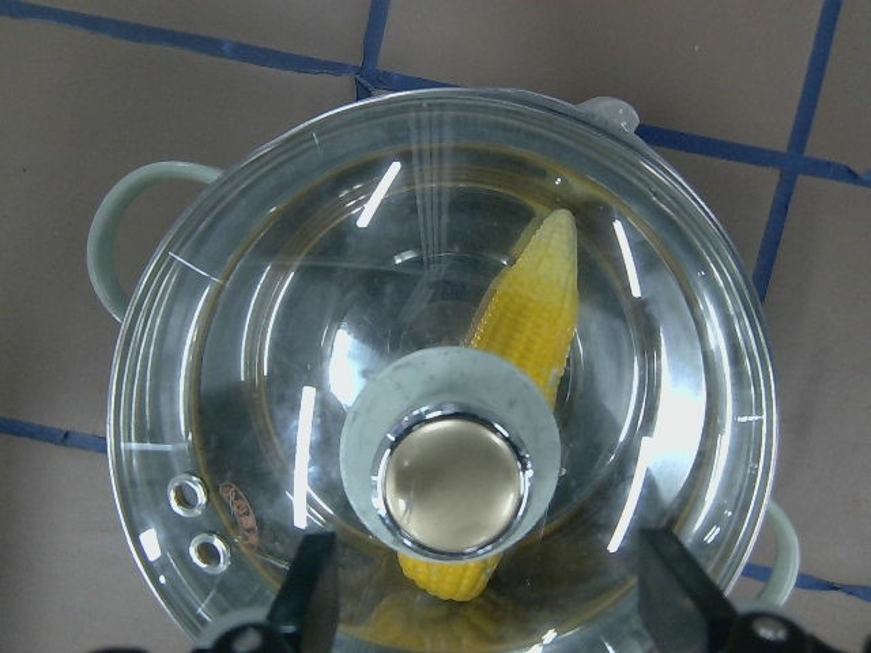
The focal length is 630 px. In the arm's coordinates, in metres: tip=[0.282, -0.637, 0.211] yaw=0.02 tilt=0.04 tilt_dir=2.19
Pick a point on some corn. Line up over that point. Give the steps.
Corn: pixel (536, 308)
Spot straight below the gripper: (483, 537)
Error right in the picture ~ 0.029 m
Error up in the picture ~ 0.059 m
Picture right, in the arm's axes = (cos(yaw), sin(yaw)) = (cos(0.02), sin(0.02)) = (1.000, 0.020)
Picture up, in the arm's axes = (-sin(yaw), cos(yaw)) = (-0.020, 1.000)
Move = error right * picture right + error up * picture up = 0.029 * (1.000, 0.020) + 0.059 * (-0.020, 1.000) = (0.028, 0.060) m
Goal = tip + move = (0.282, -0.637) + (0.028, 0.060) = (0.310, -0.577) m
Distance to move = sqrt(0.028**2 + 0.060**2) = 0.066 m
Lined up already (within 0.02 m)? 0.066 >= 0.02, so no
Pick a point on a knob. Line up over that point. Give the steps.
Knob: pixel (455, 482)
Spot straight below the gripper: (483, 537)
Error right in the picture ~ -0.007 m
Error up in the picture ~ 0.015 m
Picture right, in the arm's axes = (cos(yaw), sin(yaw)) = (cos(0.02), sin(0.02)) = (1.000, 0.020)
Picture up, in the arm's axes = (-sin(yaw), cos(yaw)) = (-0.020, 1.000)
Move = error right * picture right + error up * picture up = -0.007 * (1.000, 0.020) + 0.015 * (-0.020, 1.000) = (-0.007, 0.015) m
Goal = tip + move = (0.282, -0.637) + (-0.007, 0.015) = (0.275, -0.622) m
Distance to move = sqrt((-0.007)**2 + 0.015**2) = 0.017 m
Lined up already (within 0.02 m)? 0.017 < 0.02, so yes
